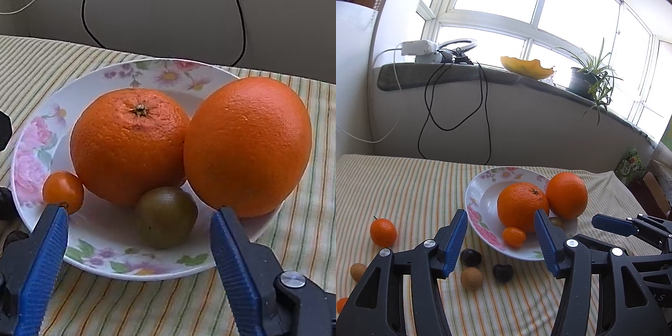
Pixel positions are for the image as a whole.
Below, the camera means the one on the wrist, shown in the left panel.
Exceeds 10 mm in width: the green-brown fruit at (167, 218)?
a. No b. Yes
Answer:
b.
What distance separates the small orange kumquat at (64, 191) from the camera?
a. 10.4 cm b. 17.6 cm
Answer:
b.
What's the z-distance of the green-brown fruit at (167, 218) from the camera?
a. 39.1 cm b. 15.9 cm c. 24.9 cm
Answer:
b.
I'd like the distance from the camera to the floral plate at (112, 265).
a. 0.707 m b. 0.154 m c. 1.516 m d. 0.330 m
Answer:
b.
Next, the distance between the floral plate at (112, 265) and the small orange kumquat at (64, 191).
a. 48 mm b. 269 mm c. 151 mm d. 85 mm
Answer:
a.
